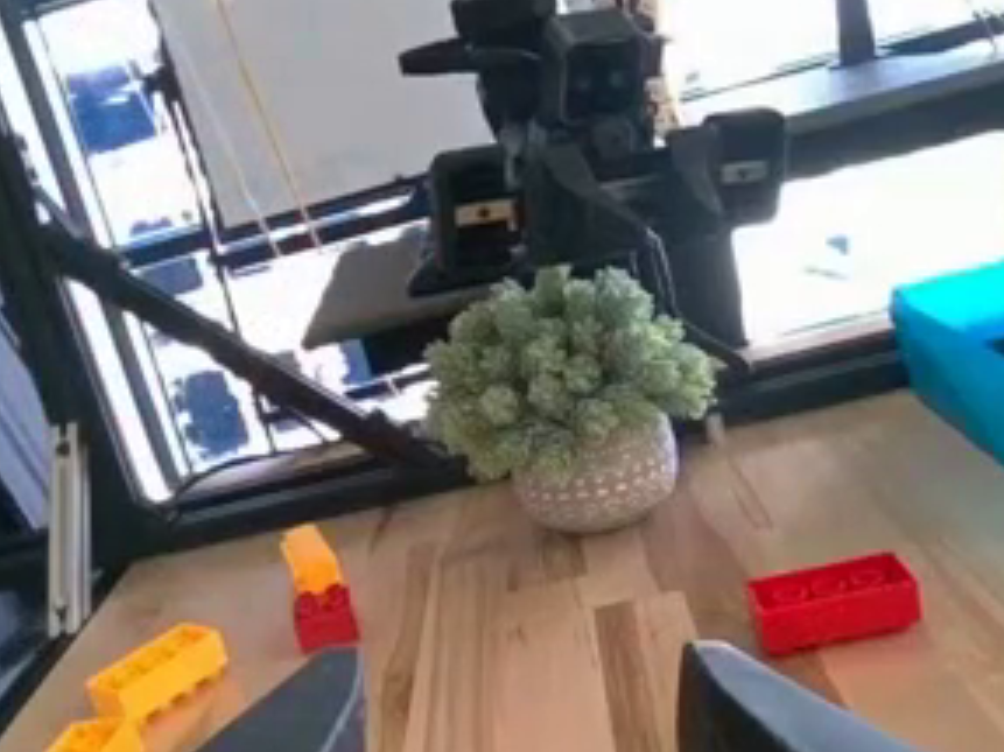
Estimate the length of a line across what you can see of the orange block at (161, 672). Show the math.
Actual size ≈ 6.7 cm
Endpoints: (100, 709), (217, 639)
Size in the image = √((217 − 100)² + (709 − 639)²) = 136 px
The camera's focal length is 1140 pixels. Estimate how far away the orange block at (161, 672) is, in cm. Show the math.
Depth = focal length × actual size ÷ size in the image = 1140 × 6.7 ÷ 136 = 56.2 cm
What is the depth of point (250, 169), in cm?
320.6
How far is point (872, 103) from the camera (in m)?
1.08
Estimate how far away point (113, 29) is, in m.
3.18
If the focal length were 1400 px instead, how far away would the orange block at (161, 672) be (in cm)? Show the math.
Depth = focal length × actual size ÷ size in the image = 1400 × 6.7 ÷ 136 = 69.0 cm
